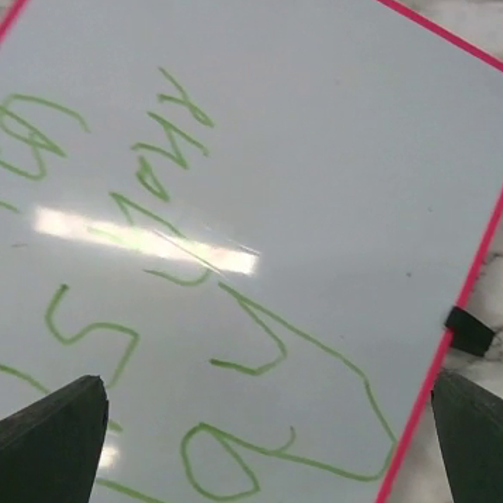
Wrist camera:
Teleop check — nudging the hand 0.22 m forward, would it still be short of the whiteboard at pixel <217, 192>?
No.
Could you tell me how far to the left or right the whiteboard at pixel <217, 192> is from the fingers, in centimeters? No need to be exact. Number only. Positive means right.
-3
